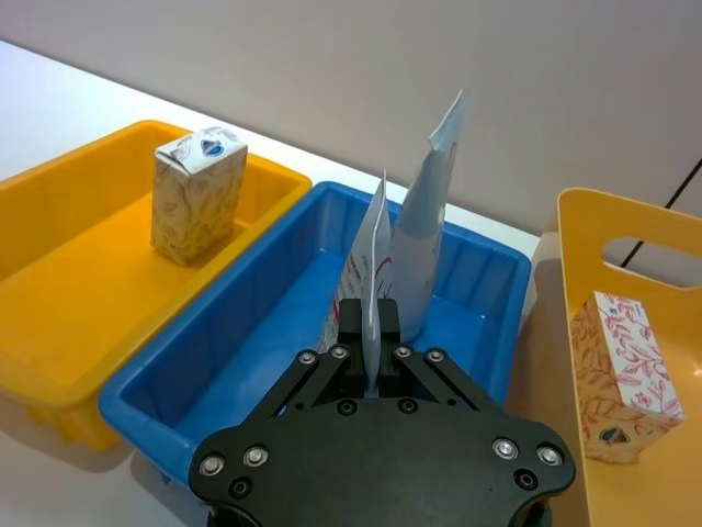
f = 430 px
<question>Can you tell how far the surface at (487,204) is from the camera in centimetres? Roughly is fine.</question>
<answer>48</answer>
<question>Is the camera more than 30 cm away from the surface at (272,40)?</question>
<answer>Yes.</answer>
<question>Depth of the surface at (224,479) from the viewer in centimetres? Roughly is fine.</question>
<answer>10</answer>
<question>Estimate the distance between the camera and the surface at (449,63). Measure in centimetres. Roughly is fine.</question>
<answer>42</answer>
